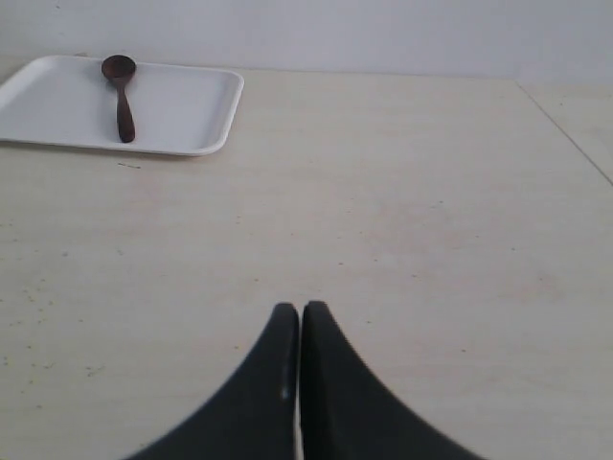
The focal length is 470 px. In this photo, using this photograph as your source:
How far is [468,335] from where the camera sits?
32.0cm

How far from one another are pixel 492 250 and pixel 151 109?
380 millimetres

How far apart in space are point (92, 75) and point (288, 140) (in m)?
0.269

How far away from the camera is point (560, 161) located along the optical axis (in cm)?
49.9

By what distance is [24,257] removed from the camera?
1.150ft

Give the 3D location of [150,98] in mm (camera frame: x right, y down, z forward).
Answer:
(-177, -129, 548)

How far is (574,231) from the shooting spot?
412 mm

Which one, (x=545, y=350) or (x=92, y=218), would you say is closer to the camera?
(x=545, y=350)

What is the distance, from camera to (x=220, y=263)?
35.8 centimetres

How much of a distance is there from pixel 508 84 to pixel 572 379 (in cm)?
45.4

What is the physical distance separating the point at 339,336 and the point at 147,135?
0.436 m

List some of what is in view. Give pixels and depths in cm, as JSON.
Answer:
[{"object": "tray", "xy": [181, 106], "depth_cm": 53.7}, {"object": "spoon", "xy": [122, 97], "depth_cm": 52.7}]

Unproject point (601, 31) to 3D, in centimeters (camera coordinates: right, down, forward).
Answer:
(37.4, -22.5, 60.0)

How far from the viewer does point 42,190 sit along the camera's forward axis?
410 mm

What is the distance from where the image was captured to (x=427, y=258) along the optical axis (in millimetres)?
375

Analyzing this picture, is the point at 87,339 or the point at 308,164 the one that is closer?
the point at 87,339

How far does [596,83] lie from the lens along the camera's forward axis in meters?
0.656

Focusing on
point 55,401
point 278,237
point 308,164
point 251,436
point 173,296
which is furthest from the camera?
point 308,164
